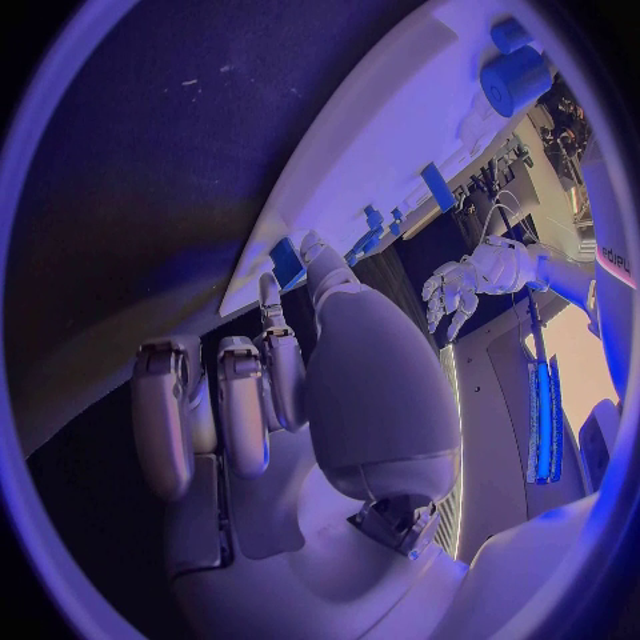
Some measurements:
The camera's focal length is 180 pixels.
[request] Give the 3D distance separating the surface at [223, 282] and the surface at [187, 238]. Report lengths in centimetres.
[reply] Roughly 5.8 cm.
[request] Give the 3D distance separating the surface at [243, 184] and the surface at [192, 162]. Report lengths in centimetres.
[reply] Roughly 2.7 cm.
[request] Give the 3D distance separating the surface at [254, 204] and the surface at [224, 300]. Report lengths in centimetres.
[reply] Roughly 8.2 cm.
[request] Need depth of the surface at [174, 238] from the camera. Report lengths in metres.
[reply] It's 0.062 m away.
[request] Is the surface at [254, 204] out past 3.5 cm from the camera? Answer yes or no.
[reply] Yes
